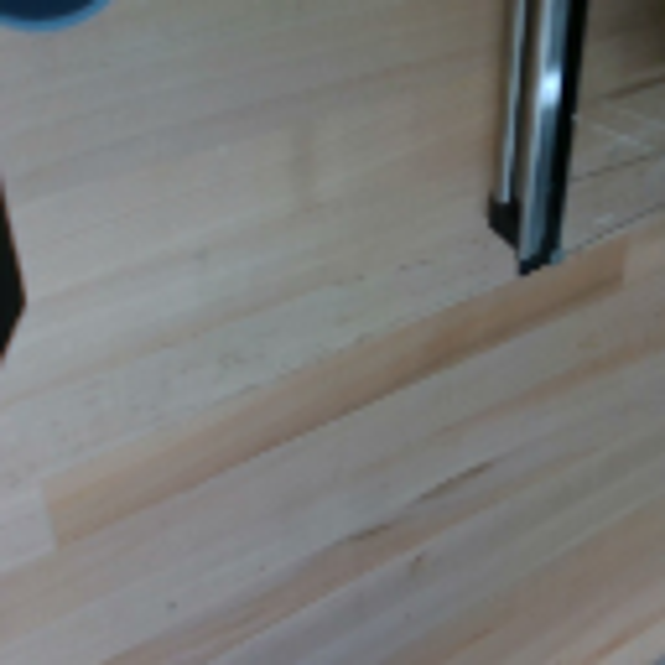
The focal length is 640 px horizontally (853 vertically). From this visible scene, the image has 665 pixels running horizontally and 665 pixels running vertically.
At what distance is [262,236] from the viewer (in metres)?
0.35

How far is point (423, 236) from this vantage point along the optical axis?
0.39m

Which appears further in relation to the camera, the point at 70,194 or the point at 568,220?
the point at 568,220

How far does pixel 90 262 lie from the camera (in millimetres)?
319

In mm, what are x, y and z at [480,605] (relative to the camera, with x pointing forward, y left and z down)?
(538, -123, 171)

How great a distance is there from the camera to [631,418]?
0.53m

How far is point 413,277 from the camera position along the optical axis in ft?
1.29

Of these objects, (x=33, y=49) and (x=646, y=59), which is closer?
(x=33, y=49)

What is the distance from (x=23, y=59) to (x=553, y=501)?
44.5 cm

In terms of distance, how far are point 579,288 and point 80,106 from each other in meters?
0.33

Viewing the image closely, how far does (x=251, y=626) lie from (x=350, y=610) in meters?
0.08

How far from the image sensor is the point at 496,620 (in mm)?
555

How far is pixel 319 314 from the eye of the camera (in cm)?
37.9

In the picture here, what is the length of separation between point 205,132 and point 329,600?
10.64 inches

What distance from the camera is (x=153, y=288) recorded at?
33.5 cm

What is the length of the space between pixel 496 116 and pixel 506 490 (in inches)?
9.00

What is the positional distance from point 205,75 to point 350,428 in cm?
19.0

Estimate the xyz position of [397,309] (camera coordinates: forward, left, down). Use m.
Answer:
(0.398, -0.040, -0.010)

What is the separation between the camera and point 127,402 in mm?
351

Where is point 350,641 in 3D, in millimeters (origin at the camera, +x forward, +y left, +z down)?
(490, -13, 177)
